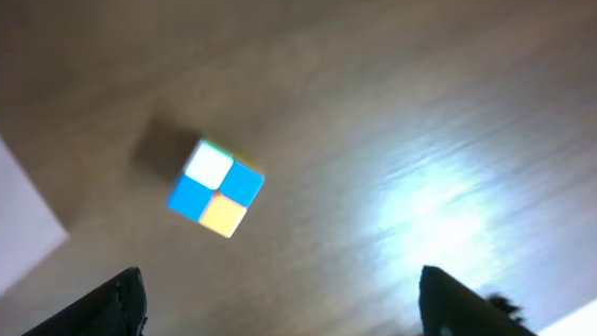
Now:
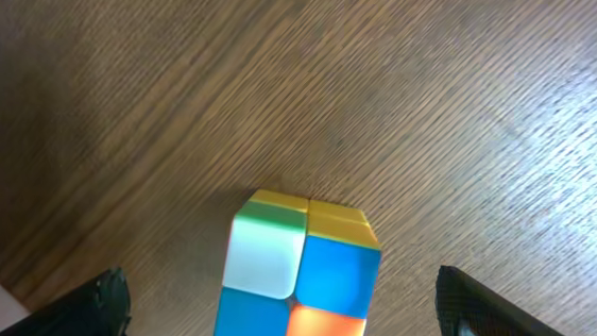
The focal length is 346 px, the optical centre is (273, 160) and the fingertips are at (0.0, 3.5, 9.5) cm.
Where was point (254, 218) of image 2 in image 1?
[212, 146]
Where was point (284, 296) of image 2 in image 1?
[213, 188]
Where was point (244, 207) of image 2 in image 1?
[204, 140]
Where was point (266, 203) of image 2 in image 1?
[213, 144]
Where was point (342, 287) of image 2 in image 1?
[241, 190]
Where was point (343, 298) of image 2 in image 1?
[240, 195]
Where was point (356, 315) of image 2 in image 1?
[243, 205]
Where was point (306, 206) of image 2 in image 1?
[232, 152]
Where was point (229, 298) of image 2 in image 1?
[186, 181]
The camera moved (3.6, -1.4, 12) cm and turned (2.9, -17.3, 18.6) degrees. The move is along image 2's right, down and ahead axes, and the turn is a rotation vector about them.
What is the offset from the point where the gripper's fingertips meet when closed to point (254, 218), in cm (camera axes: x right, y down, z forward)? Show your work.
In image 1: (212, 146)
Lens distortion: small
With the camera's turn undone = (212, 146) rotated by (-2.9, 17.3, -18.6) degrees = (317, 167)
Disparity in x = 317 − 254 = 63 px
Pixels from centre = 317 − 273 = 44 px
Depth = (focal length × move right − pixels from centre × move ahead) ÷ disparity = (346 × 3.6 − 44 × 12) ÷ 63 = (1245.6 − 528) ÷ 63 = 717.6 ÷ 63 = 11.4 cm
Right of the camera = (x − centre x) × depth ÷ focal length = (254 − 273) × 11.4 ÷ 346 = -0.6 cm
Down from the camera = (y − centre y) × depth ÷ focal length = (218 − 160) × 11.4 ÷ 346 = 1.9 cm
Offset = (right, down, depth) − fingertips = (-0.6, 1.9, 11.4) − (0.0, 3.5, 9.5) = (-0.6, -1.6, 1.9) cm
Is that point where the fingertips would close? no
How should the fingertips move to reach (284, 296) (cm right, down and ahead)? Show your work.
In image 1: (213, 188)
Lens distortion: small
With the camera's turn undone = (213, 188) rotated by (-2.9, 17.3, -18.6) degrees = (331, 206)
Disparity in y = 206 − 296 = -90 px
Pixels from centre = 206 − 160 = 46 px
Depth = (focal length × move down − pixels from centre × move ahead) ÷ disparity = (346 × (-1.4) − 46 × 12) ÷ (-90) = (-484.4 − 552) ÷ (-90) = -1036.4 ÷ (-90) = 11.5 cm
Right of the camera = (x − centre x) × depth ÷ focal length = (284 − 273) × 11.5 ÷ 346 = 0.4 cm
Down from the camera = (y − centre y) × depth ÷ focal length = (296 − 160) × 11.5 ÷ 346 = 4.5 cm
Offset = (right, down, depth) − fingertips = (0.4, 4.5, 11.5) − (0.0, 3.5, 9.5) = (0.4, 1.0, 2.0) cm
Is that point where the fingertips would close? no
